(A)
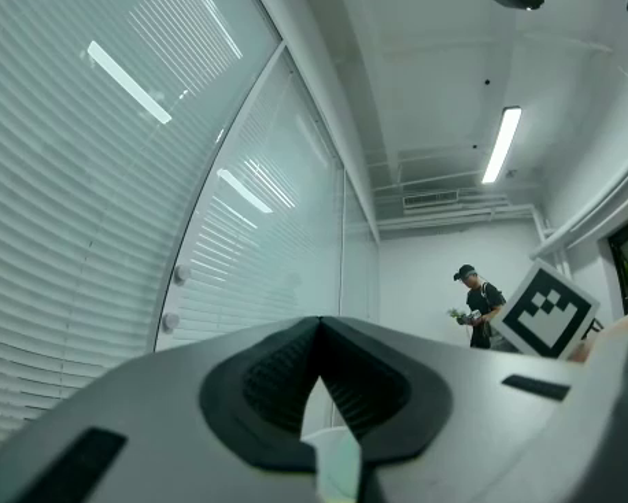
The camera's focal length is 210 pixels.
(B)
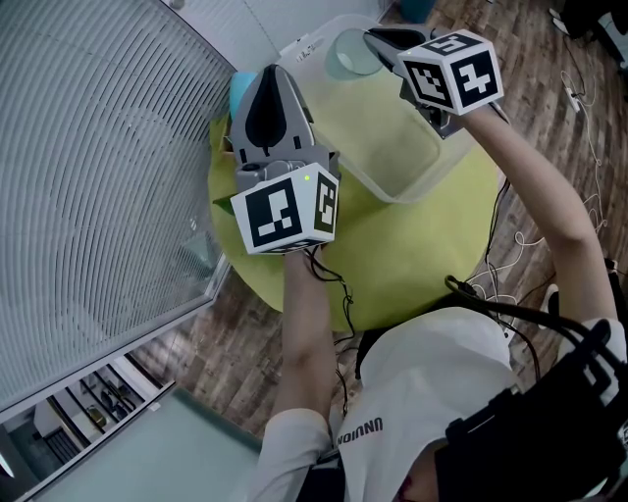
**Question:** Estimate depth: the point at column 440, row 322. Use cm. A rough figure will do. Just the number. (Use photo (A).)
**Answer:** 231

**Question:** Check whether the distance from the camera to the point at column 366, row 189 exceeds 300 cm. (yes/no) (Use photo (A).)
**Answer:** no

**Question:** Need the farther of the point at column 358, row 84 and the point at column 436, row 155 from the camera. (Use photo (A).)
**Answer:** point at column 436, row 155

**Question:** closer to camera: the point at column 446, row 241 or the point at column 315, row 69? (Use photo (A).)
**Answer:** point at column 315, row 69

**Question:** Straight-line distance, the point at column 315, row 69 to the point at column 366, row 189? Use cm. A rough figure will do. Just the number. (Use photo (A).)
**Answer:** 138

